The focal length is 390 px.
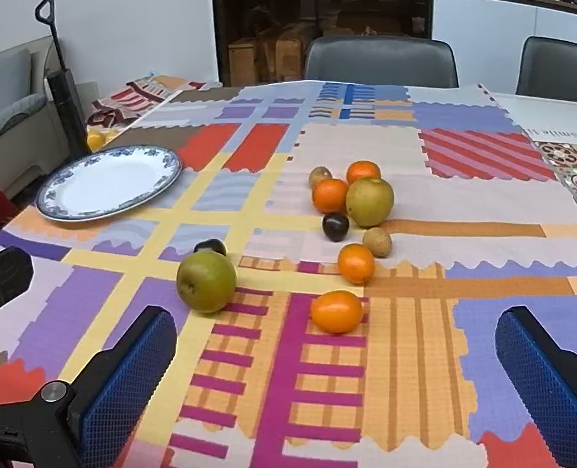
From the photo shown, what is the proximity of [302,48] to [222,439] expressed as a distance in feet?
4.931

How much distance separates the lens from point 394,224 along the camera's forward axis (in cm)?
38.8

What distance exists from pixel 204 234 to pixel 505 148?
0.451m

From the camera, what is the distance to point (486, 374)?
234 mm

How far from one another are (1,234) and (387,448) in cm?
49.8

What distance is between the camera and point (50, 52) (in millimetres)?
1726

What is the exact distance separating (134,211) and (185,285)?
0.196 meters

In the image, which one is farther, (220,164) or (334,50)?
(334,50)

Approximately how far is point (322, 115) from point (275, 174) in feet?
0.740

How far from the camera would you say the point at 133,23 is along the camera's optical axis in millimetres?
1678

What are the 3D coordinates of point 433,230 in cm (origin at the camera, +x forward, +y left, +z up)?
(37.4, -14.5, 0.2)

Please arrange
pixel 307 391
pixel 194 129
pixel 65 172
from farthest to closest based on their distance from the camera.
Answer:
pixel 194 129 → pixel 65 172 → pixel 307 391

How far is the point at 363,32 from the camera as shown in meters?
1.348

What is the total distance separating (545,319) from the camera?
0.859 ft

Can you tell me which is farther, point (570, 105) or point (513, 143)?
point (570, 105)

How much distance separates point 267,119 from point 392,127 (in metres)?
0.221

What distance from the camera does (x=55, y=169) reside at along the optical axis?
6.806 feet

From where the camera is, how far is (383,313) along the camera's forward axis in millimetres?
295

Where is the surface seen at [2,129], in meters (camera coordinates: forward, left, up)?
(1.548, 1.483, 0.471)

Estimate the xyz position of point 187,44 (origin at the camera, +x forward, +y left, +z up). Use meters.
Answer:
(1.713, 0.522, 0.911)

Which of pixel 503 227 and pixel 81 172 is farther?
pixel 81 172

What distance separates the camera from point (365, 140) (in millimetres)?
565

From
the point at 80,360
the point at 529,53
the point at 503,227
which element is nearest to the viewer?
the point at 80,360
